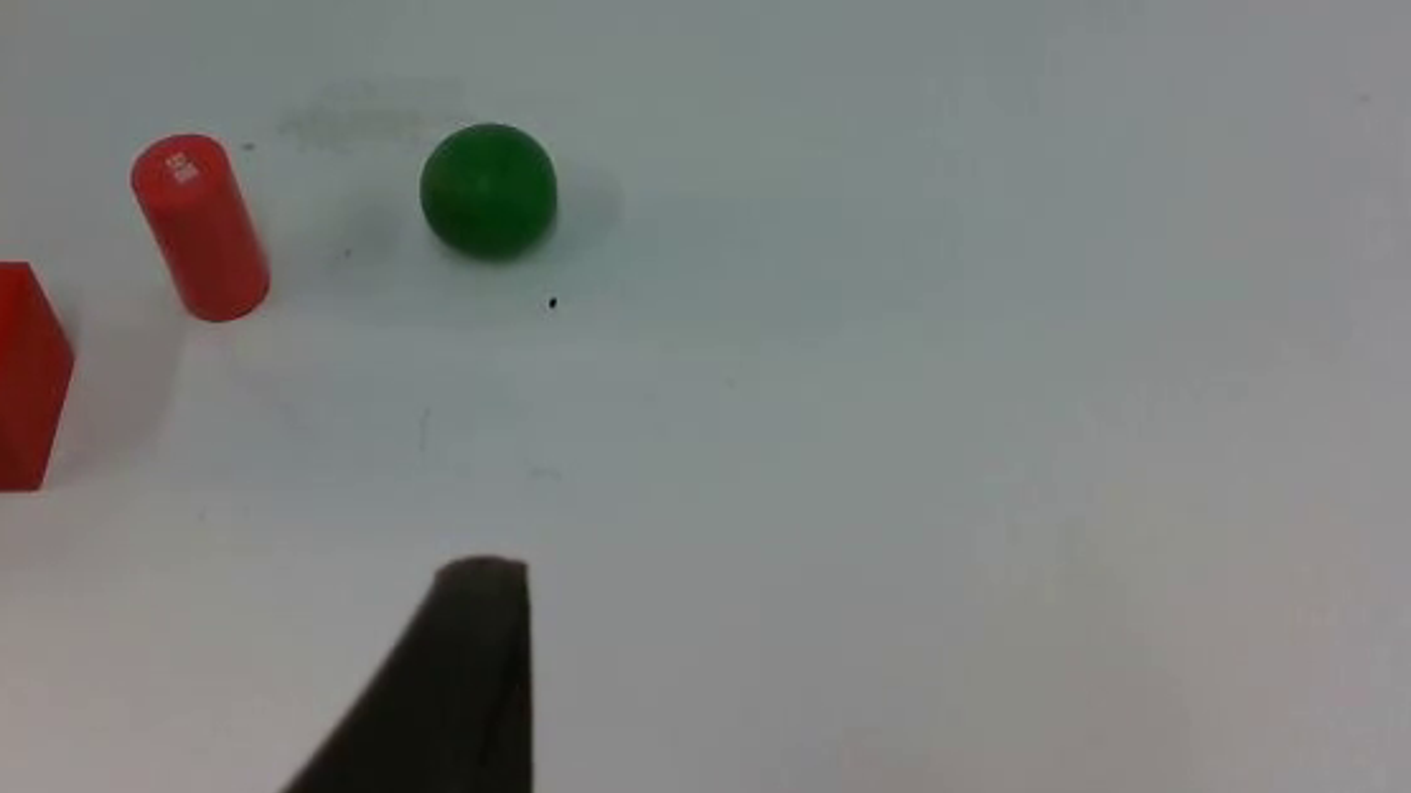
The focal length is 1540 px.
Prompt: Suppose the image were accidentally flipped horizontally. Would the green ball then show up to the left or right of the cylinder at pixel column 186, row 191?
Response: Left

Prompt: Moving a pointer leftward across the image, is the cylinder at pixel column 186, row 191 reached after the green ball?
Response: Yes

